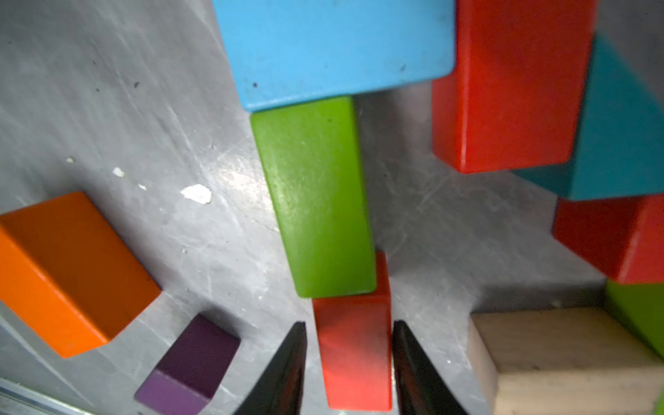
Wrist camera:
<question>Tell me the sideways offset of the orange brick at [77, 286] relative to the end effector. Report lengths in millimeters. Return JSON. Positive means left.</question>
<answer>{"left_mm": 109}</answer>
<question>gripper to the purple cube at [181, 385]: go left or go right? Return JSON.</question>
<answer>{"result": "left"}</answer>
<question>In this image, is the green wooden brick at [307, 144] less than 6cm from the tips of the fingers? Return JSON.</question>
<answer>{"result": false}</answer>
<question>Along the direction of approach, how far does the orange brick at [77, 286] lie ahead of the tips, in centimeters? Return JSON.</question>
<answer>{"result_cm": 0.8}</answer>
